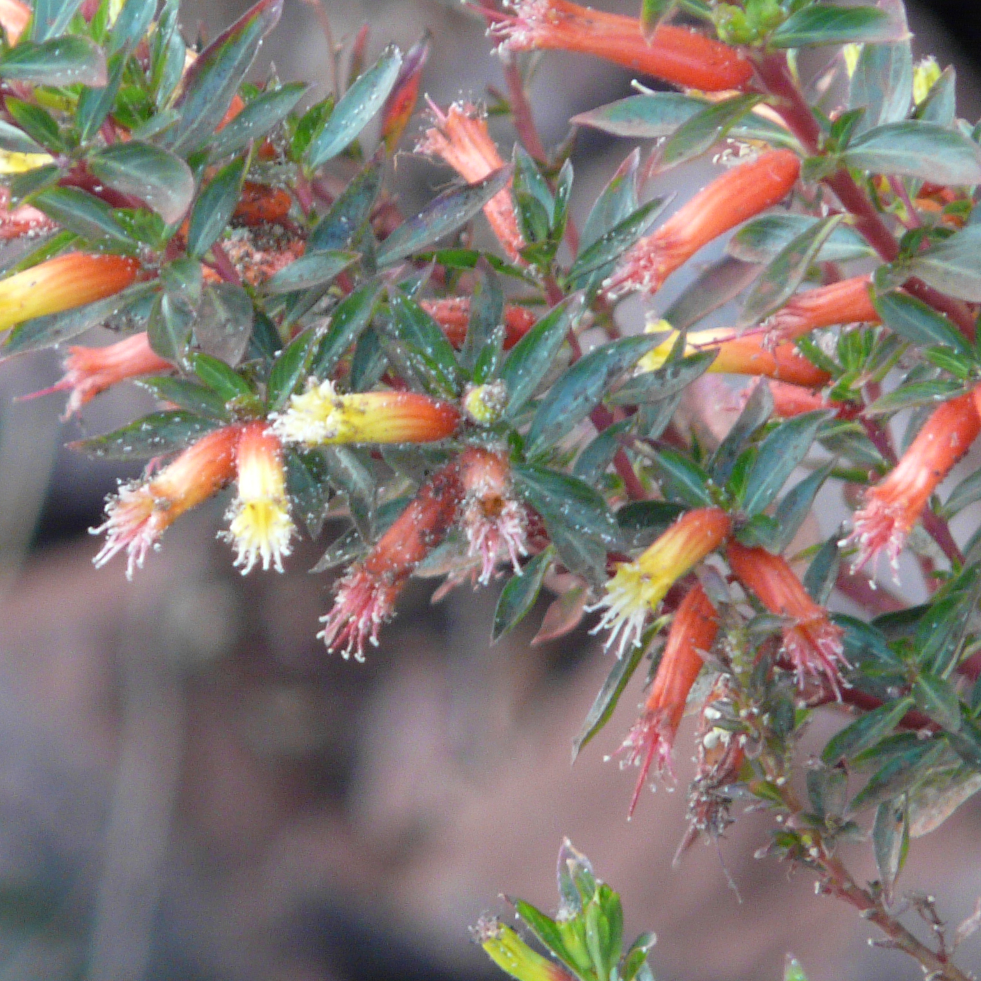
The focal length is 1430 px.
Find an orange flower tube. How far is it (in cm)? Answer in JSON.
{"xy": [670, 687], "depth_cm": 18.4}
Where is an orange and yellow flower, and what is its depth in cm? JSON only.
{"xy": [27, 300], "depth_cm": 17.0}
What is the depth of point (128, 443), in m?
0.180
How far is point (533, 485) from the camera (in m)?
0.172
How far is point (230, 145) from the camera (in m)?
0.176
